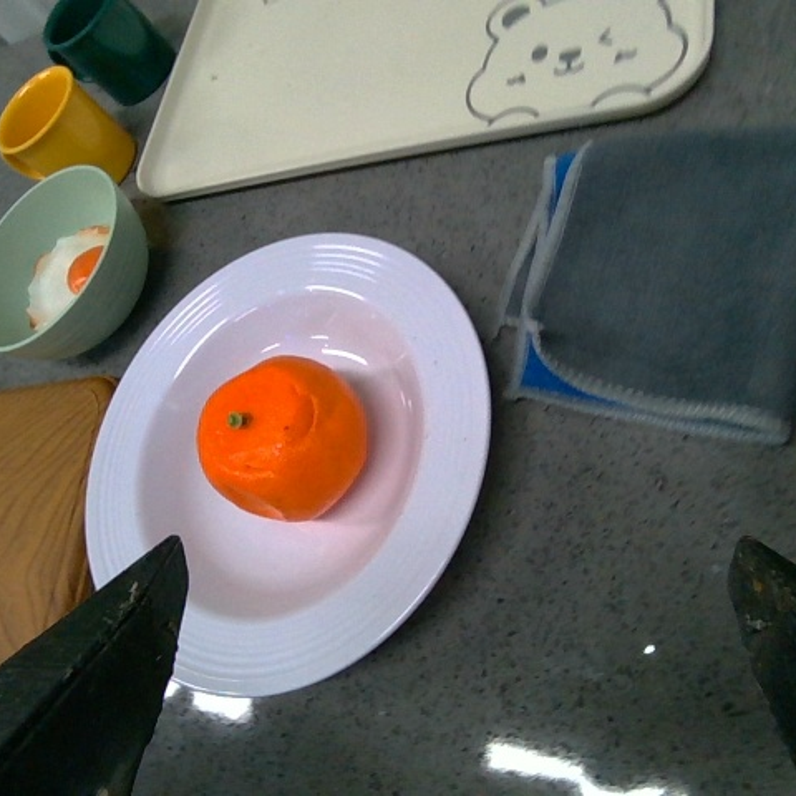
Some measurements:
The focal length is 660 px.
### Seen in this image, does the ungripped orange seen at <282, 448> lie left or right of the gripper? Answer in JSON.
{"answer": "left"}

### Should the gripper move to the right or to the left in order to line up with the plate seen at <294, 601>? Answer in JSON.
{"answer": "left"}

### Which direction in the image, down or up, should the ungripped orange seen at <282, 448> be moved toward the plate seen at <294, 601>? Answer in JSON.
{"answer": "down"}

